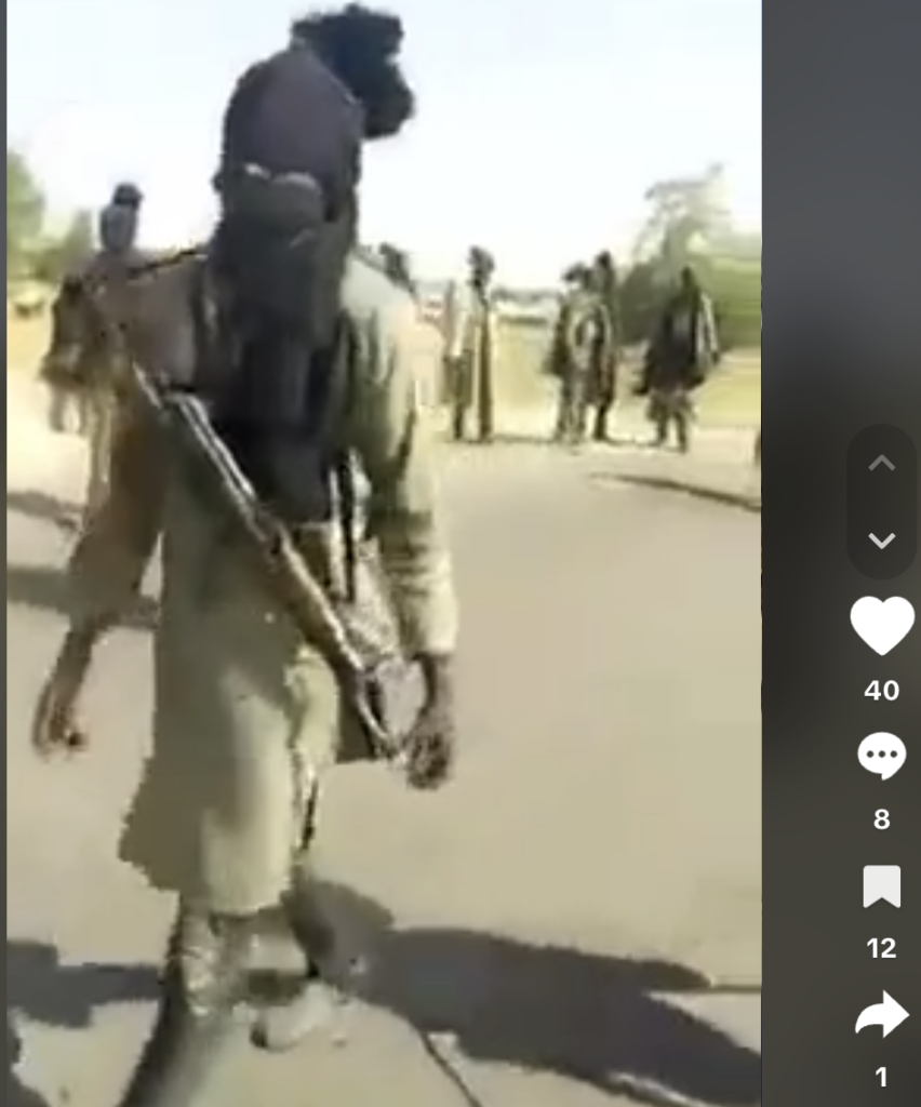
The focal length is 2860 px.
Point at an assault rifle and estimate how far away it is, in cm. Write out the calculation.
Position in the image: (270, 552)
Endpoints: (134, 363), (397, 755)
Apparent size = sqrt((397 - 134)^2 + (755 - 363)^2) = 472 px
Real size ≈ 75.9 cm
Distance = focal length * real size / apparent size = 2860 * 75.9 / 472 = 459.9 cm
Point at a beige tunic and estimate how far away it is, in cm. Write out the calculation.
Position in the image: (247, 648)
Endpoints: (168, 887), (384, 280)
Apparent size = sqrt((384 - 168)^2 + (887 - 280)^2) = 644 px
Real size ≈ 104.1 cm
Distance = focal length * real size / apparent size = 2860 * 104.1 / 644 = 462.3 cm
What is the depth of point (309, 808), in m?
4.633
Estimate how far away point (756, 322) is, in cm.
458.4
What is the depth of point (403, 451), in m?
4.599
